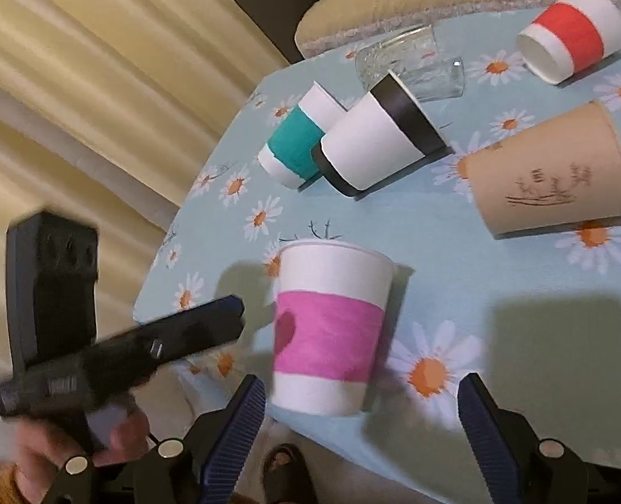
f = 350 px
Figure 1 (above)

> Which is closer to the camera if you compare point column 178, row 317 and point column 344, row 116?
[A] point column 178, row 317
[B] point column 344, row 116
A
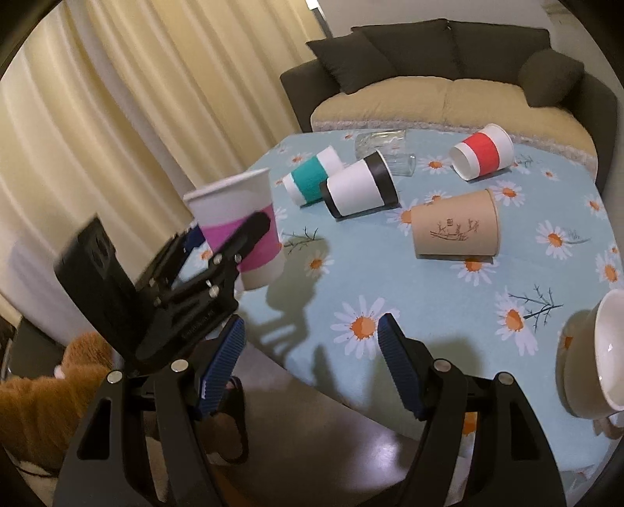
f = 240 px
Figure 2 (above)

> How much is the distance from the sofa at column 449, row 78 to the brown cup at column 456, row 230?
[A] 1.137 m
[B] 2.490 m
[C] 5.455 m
A
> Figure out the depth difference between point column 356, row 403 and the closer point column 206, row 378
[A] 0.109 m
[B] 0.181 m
A
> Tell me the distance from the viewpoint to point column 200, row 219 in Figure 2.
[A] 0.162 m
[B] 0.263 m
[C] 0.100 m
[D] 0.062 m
A
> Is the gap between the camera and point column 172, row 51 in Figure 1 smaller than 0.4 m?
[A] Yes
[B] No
B
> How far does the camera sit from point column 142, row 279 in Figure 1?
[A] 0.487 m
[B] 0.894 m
B
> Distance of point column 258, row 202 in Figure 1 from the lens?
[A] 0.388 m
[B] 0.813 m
A
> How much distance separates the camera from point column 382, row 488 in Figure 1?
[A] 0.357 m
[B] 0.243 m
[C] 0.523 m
C
